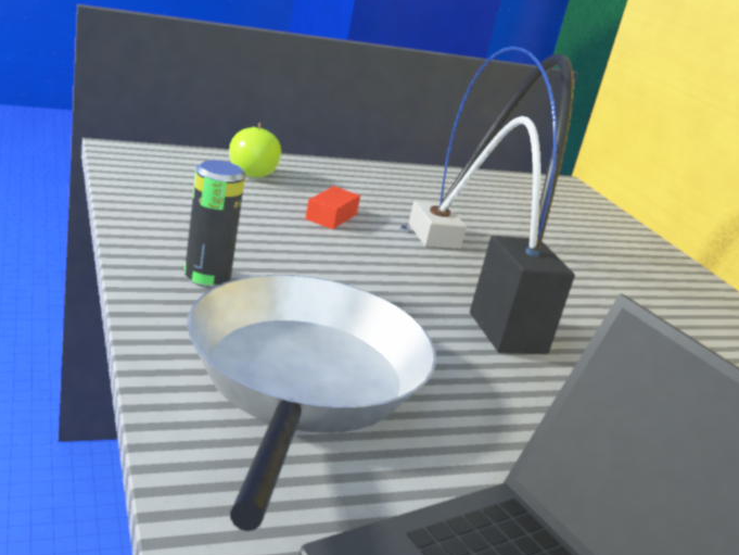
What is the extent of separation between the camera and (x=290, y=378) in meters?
0.803

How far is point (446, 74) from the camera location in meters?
1.573

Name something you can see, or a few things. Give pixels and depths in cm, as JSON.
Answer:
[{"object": "box", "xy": [332, 207], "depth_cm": 114.7}, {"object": "pan", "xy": [304, 363], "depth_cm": 83.2}, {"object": "can", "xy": [214, 223], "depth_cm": 90.3}]

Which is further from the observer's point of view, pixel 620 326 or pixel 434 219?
pixel 434 219

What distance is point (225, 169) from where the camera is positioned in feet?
2.951

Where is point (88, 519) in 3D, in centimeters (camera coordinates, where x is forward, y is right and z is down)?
(150.7, -50.5, 43.4)

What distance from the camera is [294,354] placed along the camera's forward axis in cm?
84.3

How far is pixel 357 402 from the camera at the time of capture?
2.590 feet

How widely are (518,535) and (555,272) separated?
0.335 meters

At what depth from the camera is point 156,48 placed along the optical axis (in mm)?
1379

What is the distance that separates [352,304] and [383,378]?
0.106 m

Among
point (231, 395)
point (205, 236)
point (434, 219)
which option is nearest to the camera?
point (231, 395)

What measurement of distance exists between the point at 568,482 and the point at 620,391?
8.4cm

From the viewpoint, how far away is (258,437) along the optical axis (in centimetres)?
72.0

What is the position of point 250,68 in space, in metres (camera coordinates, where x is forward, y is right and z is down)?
(1.446, -0.205, -0.358)

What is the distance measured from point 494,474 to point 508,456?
33 mm

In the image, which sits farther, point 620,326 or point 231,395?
point 231,395

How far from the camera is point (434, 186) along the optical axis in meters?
1.412
